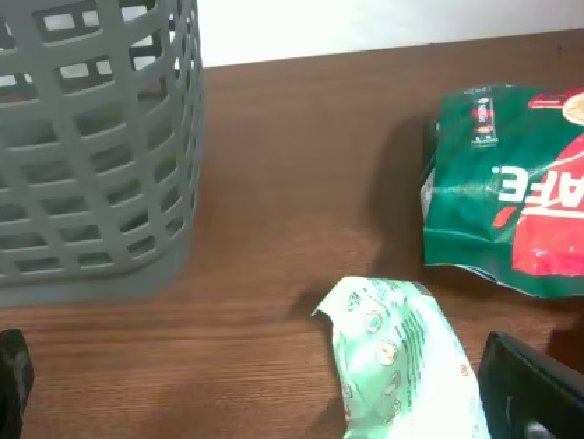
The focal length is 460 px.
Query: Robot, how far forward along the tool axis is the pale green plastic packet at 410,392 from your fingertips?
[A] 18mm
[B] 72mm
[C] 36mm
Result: B
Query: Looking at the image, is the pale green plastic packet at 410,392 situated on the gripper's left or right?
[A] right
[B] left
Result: A
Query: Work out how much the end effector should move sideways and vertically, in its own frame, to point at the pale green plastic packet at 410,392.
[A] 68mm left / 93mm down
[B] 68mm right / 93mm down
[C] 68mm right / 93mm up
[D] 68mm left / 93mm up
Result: B
